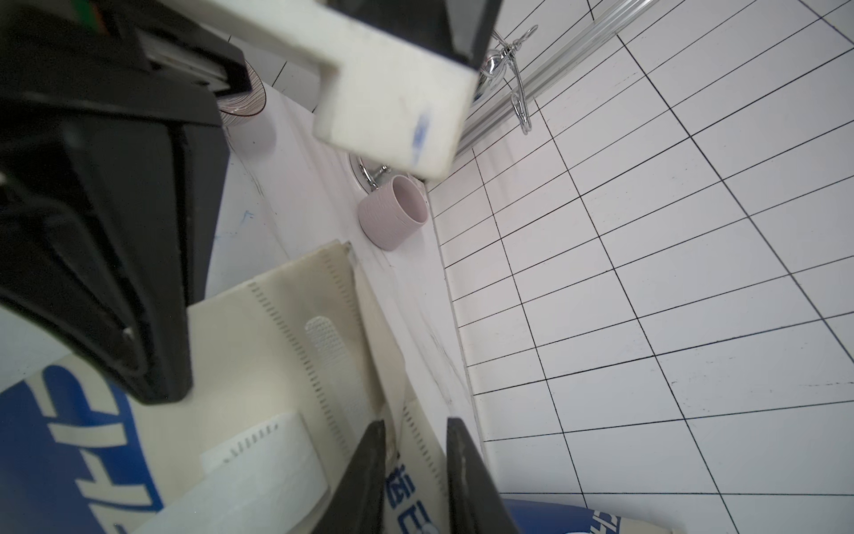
Input: Identify whether the mug is left or right of the gripper in the image.
Output: left
Input: How much approach distance remains between the fingertips and the mug? Report lengths in mm.
Output: 407 millimeters
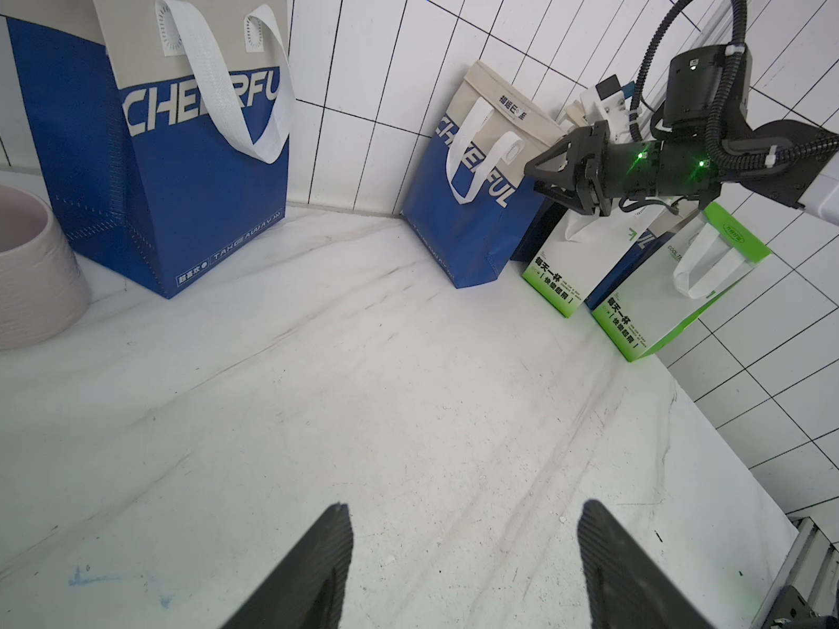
Input: Identify whether the white handle at x=204, y=53 is left or right of the gripper in the image.
Output: left
Input: How much approach distance remains between the fingertips and the white handle at x=204, y=53? Report lengths in mm.
Output: 272 millimeters
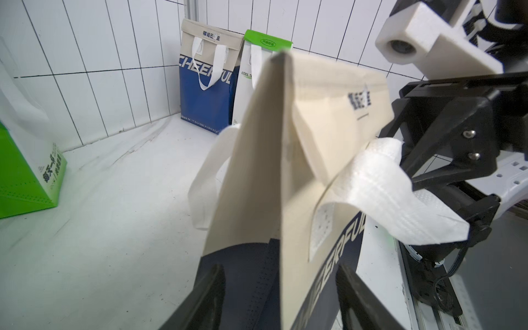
Input: Identify whether the takeout bag at x=319, y=109 is left or right of the gripper in the image.
Output: right
